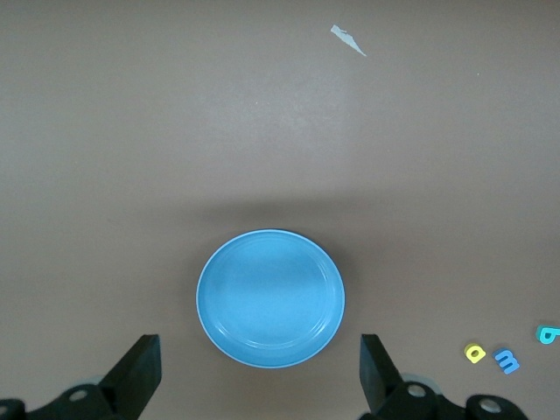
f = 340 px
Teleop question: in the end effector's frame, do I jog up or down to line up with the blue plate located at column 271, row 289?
down
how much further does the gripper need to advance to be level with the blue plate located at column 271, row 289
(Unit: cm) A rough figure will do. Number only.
30
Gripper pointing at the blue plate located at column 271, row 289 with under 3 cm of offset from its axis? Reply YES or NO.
NO
